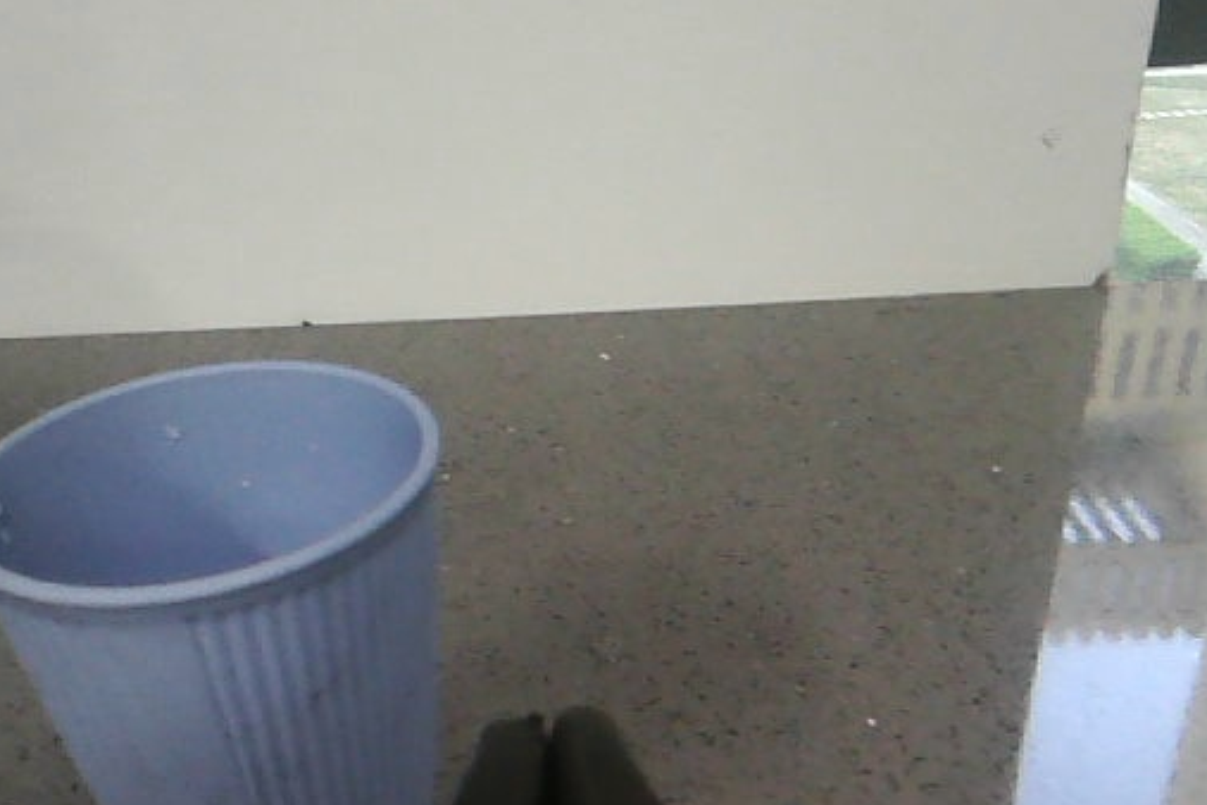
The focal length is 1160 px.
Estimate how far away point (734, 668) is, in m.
0.31
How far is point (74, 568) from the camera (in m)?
0.22
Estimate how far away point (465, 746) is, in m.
0.29
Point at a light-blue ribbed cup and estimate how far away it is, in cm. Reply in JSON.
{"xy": [201, 546], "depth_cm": 24.5}
